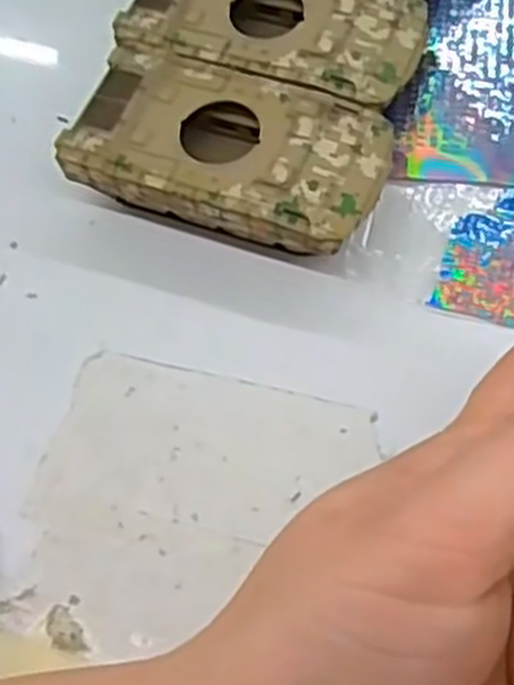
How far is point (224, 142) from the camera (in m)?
0.271
